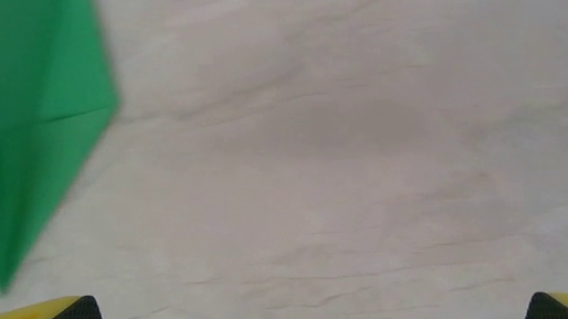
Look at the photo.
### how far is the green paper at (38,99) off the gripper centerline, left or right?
left: 17.7 cm

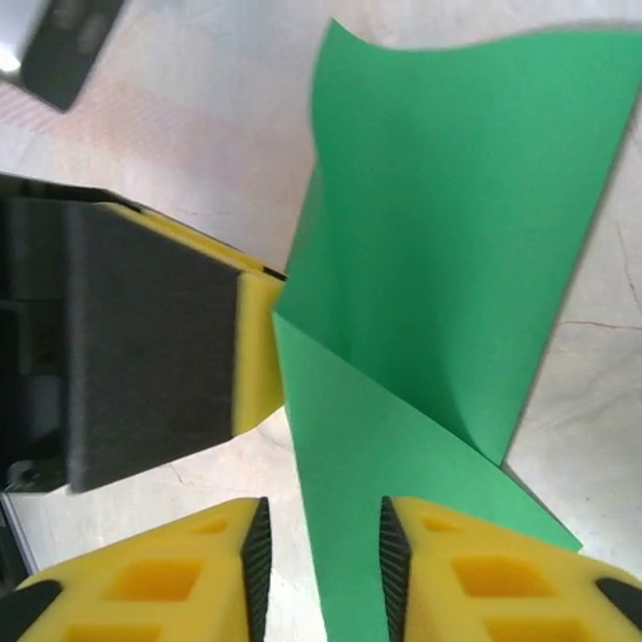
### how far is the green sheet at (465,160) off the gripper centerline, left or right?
right: 3.6 cm

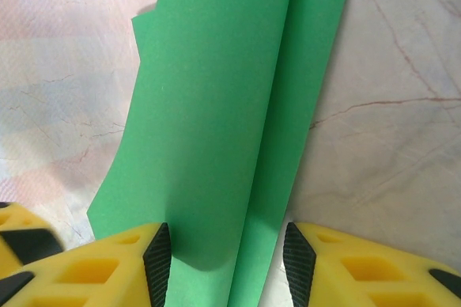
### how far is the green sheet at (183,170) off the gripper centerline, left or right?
left: 1.2 cm

